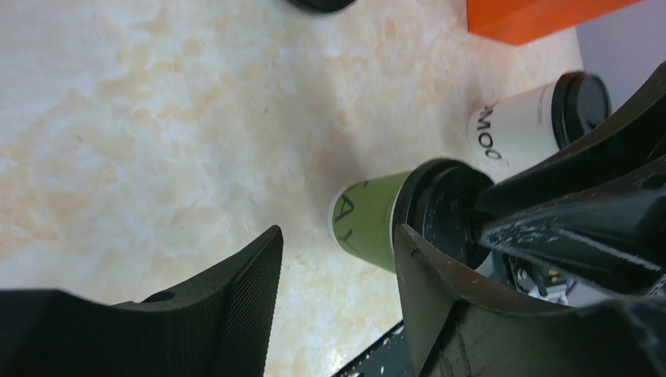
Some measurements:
<question>How far forward is the black lid @ (591, 104), measured from the fingertips along where the gripper points?
A) 12.0 cm
B) 18.4 cm</question>
<answer>B</answer>
<question>Should the end effector go left or right so it's aligned with the black lid @ (591, 104)?
A) right
B) left</question>
<answer>A</answer>
